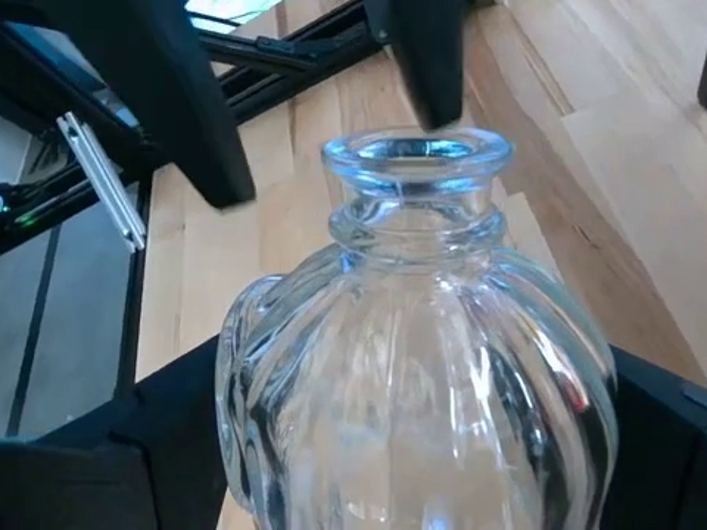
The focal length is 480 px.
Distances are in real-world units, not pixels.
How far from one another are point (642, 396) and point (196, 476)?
0.07m

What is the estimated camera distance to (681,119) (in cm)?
31.1

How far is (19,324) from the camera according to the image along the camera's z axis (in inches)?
77.00

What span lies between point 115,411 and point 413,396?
4.2 cm

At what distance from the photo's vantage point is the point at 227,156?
0.06 m

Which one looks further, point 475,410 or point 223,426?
point 223,426

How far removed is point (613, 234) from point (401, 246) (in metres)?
0.28

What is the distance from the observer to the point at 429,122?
6.3cm

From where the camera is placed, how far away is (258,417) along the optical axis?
0.07 metres

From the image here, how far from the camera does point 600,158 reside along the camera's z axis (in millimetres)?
325

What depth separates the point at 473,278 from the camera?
2.73 inches

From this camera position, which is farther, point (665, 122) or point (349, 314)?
point (665, 122)

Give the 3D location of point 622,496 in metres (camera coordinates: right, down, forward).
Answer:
(0.044, 0.038, 0.078)

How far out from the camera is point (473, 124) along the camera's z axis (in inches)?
15.16

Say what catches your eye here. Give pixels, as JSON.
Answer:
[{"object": "clear ribbed vase", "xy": [417, 367]}]

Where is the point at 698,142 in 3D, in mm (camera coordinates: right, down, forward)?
(218, -78, 300)

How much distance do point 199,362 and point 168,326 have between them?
0.38 m

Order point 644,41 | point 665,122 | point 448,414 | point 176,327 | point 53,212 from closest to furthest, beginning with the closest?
point 448,414 < point 665,122 < point 644,41 < point 176,327 < point 53,212
